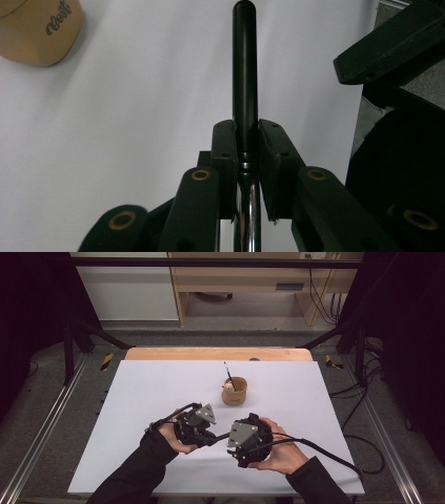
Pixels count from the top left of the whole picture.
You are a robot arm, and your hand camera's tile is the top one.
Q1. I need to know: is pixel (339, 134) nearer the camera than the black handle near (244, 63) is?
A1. nope

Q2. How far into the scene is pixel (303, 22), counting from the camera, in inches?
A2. Approximately 9.5 in.

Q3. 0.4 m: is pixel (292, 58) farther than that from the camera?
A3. nope

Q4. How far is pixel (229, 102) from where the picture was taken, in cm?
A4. It's roughly 21.6 cm from the lens.

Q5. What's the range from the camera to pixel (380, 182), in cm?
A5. The camera is 28.3 cm from pixel (380, 182).

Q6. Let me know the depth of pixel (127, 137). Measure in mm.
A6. It's about 203 mm away.

